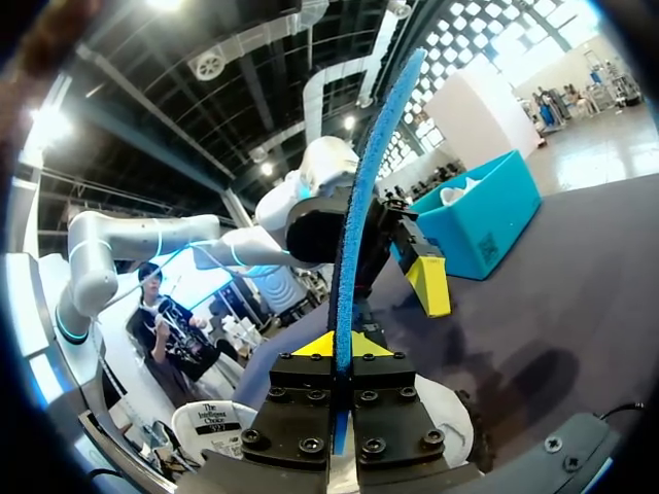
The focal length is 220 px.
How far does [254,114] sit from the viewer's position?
14.108 ft

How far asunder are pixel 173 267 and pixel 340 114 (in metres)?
6.766

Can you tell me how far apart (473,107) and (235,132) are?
19.468 ft

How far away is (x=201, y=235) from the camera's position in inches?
20.42

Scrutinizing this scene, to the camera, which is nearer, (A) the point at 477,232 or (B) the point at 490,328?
(B) the point at 490,328

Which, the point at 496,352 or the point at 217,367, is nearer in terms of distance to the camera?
the point at 496,352

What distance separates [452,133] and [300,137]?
460.3cm

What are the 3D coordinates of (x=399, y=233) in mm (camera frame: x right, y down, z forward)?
(44, -16, 169)

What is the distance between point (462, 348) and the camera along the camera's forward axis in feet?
0.728

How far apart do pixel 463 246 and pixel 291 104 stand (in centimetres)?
599.1

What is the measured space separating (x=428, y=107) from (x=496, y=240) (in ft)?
21.248

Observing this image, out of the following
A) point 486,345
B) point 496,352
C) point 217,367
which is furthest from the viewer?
point 217,367

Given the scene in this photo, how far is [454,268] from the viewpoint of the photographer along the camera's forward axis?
378 millimetres

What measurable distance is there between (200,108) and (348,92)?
4226 mm

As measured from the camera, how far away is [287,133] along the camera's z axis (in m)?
5.357

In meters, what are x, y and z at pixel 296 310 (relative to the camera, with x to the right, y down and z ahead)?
(-0.760, 0.905, 3.292)

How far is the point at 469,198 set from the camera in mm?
302

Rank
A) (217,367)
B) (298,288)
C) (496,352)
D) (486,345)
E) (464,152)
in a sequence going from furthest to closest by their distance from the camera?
(464,152)
(298,288)
(217,367)
(486,345)
(496,352)

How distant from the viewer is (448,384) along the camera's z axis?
0.187 meters

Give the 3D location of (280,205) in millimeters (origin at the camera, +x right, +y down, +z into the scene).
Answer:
(-105, -79, 342)

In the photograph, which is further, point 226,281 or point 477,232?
point 226,281

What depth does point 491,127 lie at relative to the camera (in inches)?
140.86

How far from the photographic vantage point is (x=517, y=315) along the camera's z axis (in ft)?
0.639
